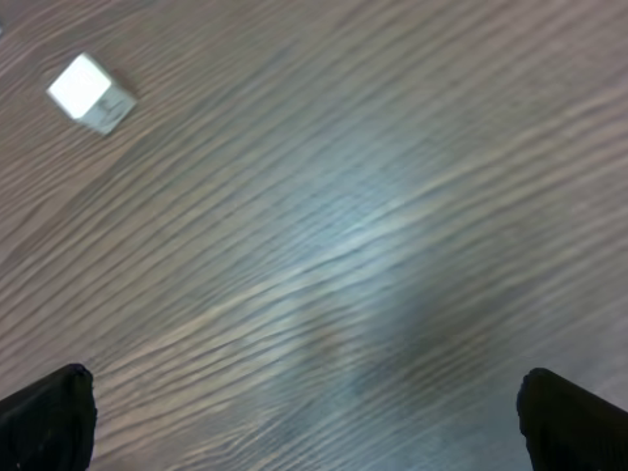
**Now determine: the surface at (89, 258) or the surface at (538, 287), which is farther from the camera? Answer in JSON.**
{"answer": "surface at (89, 258)"}

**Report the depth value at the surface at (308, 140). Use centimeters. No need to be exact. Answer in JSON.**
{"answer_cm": 26}

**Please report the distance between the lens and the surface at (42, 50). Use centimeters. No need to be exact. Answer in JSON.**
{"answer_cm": 30}

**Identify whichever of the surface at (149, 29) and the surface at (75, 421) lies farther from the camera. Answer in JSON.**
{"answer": "surface at (149, 29)"}

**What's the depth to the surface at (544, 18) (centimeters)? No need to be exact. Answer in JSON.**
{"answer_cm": 24}

